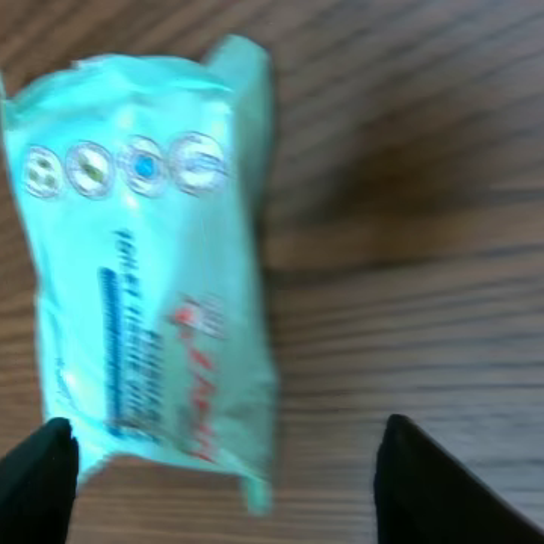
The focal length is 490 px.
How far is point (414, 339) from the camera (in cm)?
12.8
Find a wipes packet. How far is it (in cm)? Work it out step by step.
Pixel: (136, 135)
Opposite edges: (130, 58), (173, 463)
Span in the image = √((173 − 130)² + (463 − 58)²) = 407 px
Actual span ≈ 10.5 cm
Distance = focal length × actual span / span in the image = 490 × 10.5 / 407 = 12.6 cm
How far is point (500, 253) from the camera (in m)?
0.114
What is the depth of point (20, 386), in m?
0.193
